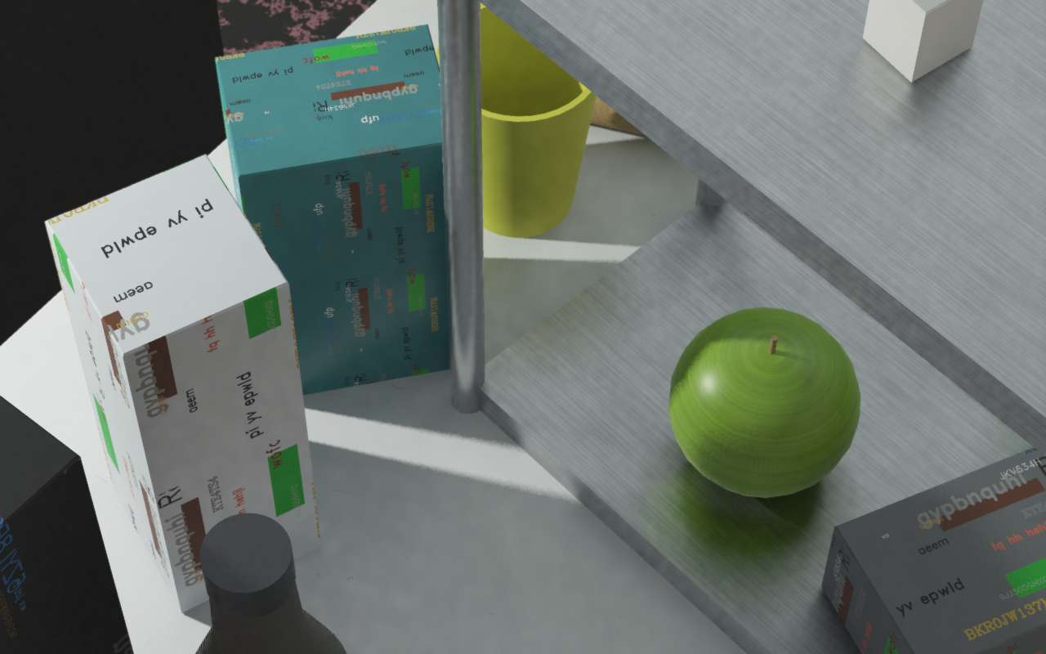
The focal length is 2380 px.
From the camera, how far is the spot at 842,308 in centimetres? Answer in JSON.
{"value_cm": 109.7}
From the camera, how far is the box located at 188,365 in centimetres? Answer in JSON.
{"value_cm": 89.0}
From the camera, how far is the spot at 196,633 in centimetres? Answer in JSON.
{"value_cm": 101.7}
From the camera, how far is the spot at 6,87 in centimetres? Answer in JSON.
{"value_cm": 152.7}
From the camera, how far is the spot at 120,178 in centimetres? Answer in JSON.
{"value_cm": 169.7}
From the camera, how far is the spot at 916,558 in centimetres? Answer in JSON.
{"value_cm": 96.1}
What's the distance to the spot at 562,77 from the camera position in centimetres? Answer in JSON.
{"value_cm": 112.1}
